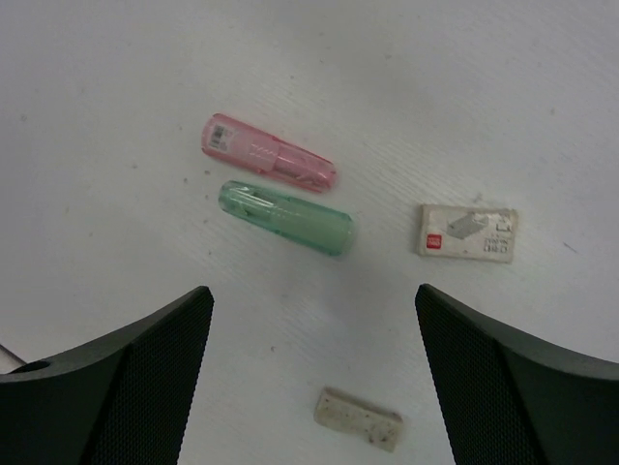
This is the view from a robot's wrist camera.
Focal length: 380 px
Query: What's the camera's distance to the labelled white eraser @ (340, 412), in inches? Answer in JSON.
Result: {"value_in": 9.4}
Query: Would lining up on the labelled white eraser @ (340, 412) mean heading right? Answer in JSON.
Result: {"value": true}
